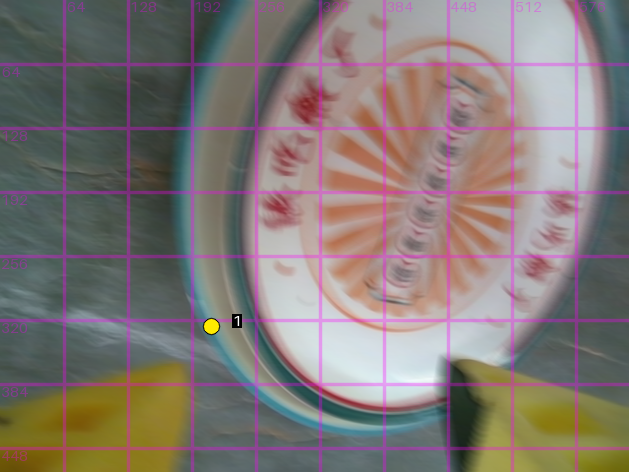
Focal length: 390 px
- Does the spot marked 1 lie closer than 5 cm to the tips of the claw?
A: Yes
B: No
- A: Yes
